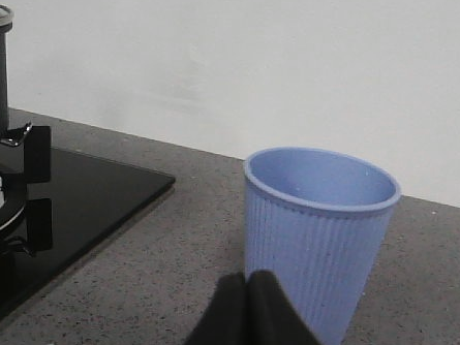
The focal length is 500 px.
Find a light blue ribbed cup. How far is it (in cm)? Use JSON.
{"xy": [320, 205], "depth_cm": 22.7}
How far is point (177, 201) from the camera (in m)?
0.461
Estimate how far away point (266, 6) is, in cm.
52.1
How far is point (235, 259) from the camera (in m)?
0.380
